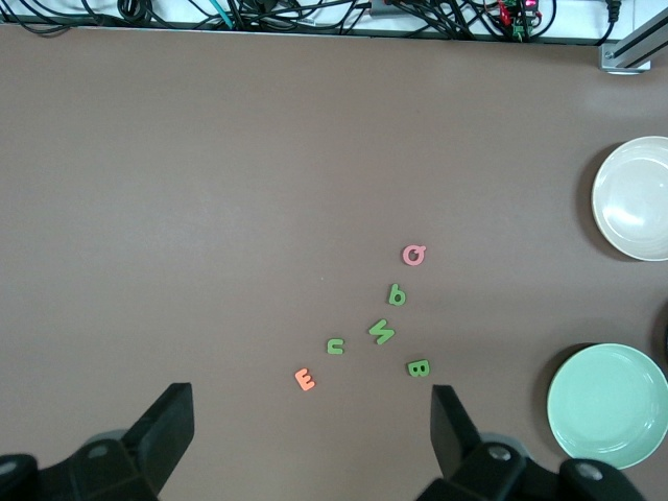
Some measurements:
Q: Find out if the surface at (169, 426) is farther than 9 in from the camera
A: no
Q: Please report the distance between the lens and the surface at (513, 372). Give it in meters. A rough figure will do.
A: ~0.65 m
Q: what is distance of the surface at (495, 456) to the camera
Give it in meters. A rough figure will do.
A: ~0.10 m
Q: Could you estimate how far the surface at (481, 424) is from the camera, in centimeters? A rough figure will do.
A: ~65 cm
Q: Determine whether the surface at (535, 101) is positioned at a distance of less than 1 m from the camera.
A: yes
